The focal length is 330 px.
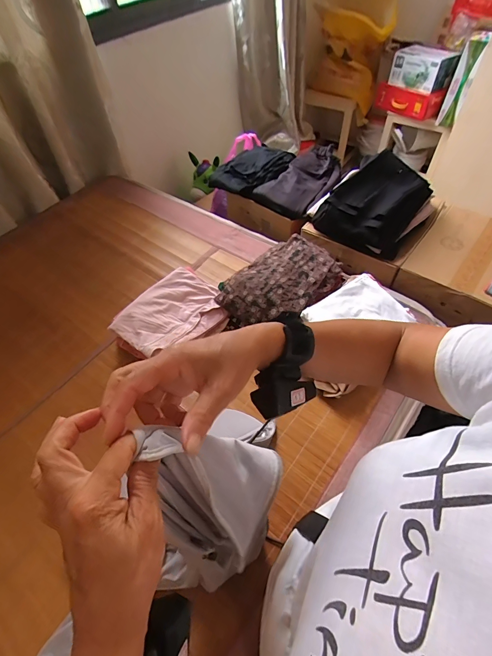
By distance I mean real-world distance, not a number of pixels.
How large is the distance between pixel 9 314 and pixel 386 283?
1158 millimetres

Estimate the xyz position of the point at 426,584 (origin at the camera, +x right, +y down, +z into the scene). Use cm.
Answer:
(9.5, 13.5, 17.1)

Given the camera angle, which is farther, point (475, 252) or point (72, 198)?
point (72, 198)

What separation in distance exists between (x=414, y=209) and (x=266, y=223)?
48.8 cm

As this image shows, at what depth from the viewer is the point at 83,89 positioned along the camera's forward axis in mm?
1165

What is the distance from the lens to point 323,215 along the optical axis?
97.6 cm

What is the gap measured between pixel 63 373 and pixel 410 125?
2.314 metres

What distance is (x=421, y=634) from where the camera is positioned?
15.7cm

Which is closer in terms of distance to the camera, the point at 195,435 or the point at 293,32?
the point at 195,435

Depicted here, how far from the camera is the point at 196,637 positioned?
553mm

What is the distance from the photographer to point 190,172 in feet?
5.718

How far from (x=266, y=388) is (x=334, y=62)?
2.422 meters

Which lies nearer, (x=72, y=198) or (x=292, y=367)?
(x=292, y=367)

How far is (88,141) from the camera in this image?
1286 mm

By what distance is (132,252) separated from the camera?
3.722 ft

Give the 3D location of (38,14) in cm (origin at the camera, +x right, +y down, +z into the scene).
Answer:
(-64.3, -97.0, 101.0)

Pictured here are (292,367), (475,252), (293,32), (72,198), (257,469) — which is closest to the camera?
(292,367)

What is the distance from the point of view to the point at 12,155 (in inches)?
44.58

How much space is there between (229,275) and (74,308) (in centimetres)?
49.1

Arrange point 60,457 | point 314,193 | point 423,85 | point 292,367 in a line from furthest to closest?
point 423,85, point 314,193, point 292,367, point 60,457

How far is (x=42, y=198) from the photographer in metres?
1.273

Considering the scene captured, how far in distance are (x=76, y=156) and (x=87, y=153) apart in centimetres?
4.4

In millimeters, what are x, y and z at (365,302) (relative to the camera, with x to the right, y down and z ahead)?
(304, -64, 830)
